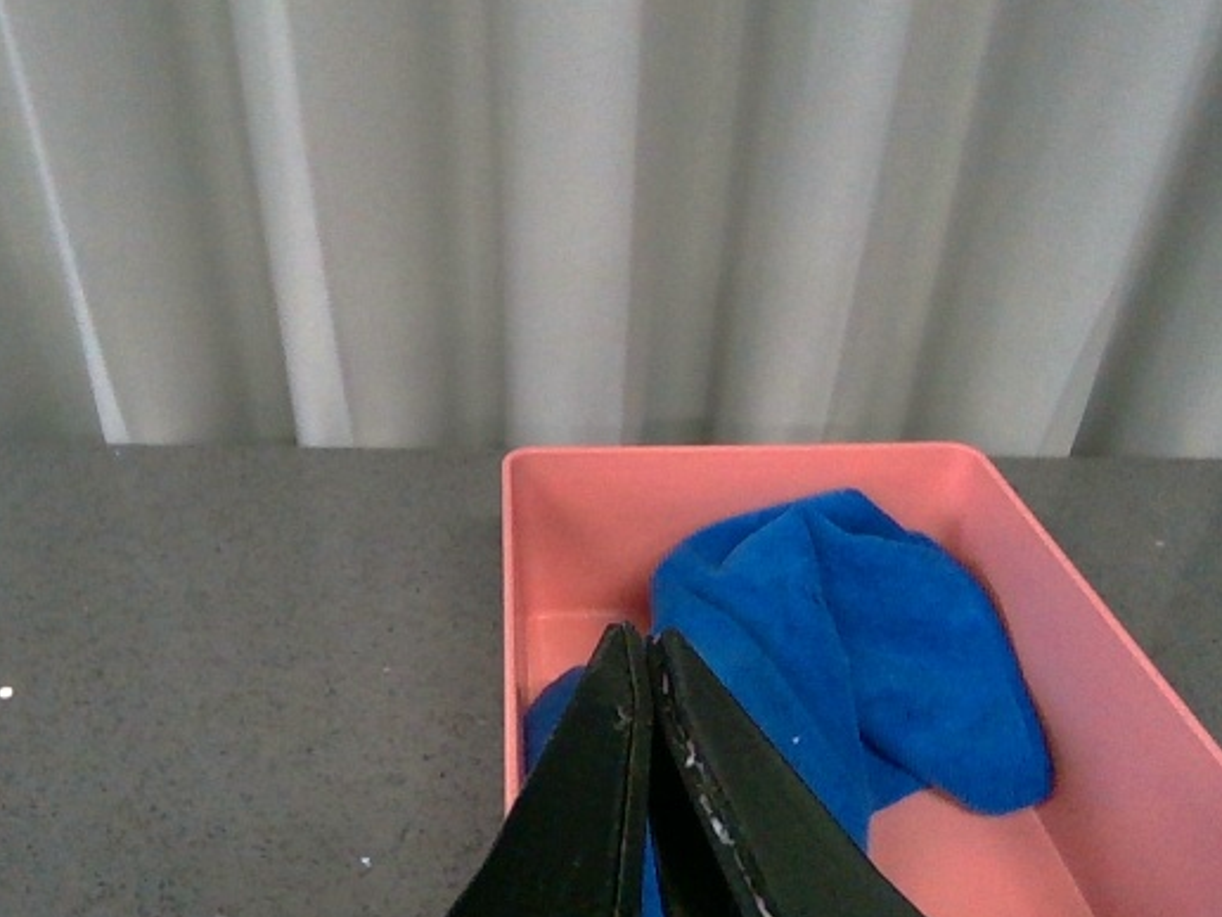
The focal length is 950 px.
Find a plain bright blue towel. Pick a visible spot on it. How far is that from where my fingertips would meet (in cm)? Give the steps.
Where the fingertips would meet: at (617, 655), depth ≈ 10.0 cm
Plain bright blue towel: at (851, 657), depth ≈ 43.4 cm
Ahead = object depth - fingertip depth = 43.4 - 10.0 = 33.4 cm
Right of the fingertips ≈ 13.4 cm
Down from the fingertips ≈ 7.6 cm
Total distance = √(ahead² + right² + down²) = √(33.4² + 13.4² + 7.6²) = 36.8 cm
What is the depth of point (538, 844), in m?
0.068
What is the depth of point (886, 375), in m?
0.678
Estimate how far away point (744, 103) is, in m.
0.578
